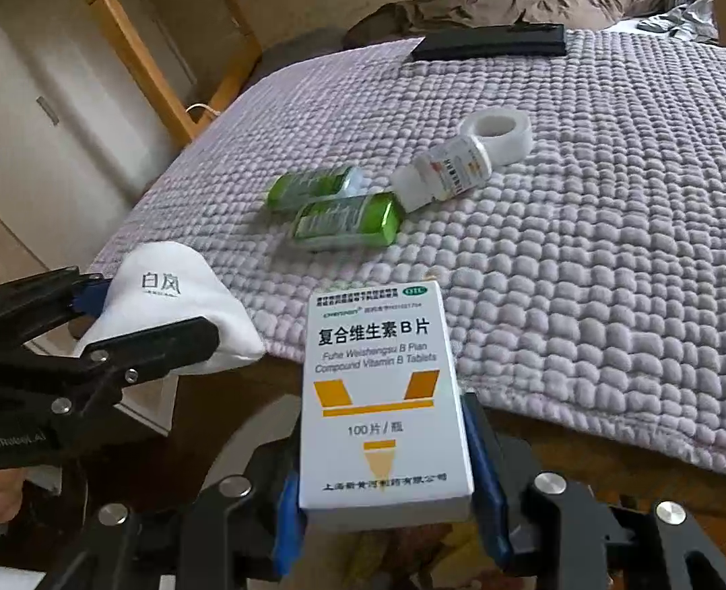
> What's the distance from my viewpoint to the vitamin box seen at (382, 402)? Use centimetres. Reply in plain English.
It's roughly 9.4 centimetres from the lens.
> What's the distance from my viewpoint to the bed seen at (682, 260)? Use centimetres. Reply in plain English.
The camera is 15.4 centimetres from the bed seen at (682, 260).
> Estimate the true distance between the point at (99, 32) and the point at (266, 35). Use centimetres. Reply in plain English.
Approximately 95.3 centimetres.
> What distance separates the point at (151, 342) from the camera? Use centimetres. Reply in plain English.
13.4 centimetres from the camera.
